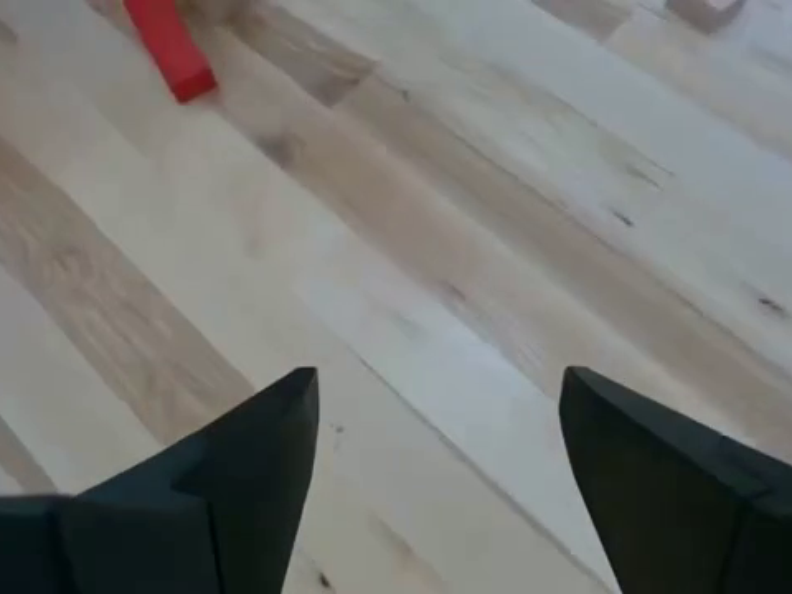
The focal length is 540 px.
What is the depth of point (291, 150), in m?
0.292
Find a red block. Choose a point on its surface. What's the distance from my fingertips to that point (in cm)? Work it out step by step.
Where the fingertips would meet: pixel (443, 392), depth: about 10.9 cm
Red block: pixel (175, 51), depth: about 29.9 cm
Ahead = object depth - fingertip depth = 29.9 - 10.9 = 19.0 cm
Right of the fingertips: about -13.2 cm
Down from the fingertips: about -15.8 cm
Total distance = sqrt(ahead^2 + right^2 + down^2) = sqrt(19.0^2 + (-13.2)^2 + (-15.8)^2) = 28.0 cm
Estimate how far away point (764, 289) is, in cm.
25.7
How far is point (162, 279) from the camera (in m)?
0.268
